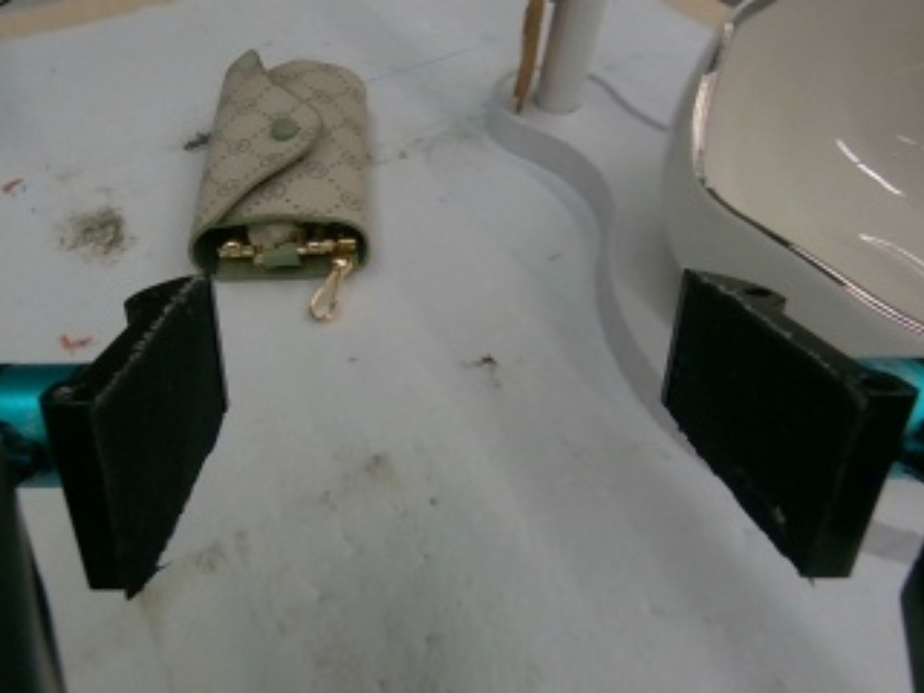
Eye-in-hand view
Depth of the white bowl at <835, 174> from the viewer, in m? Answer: 0.192m.
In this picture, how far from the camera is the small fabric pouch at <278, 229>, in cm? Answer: 21.5cm.
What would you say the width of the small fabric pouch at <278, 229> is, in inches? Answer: 2.3in.
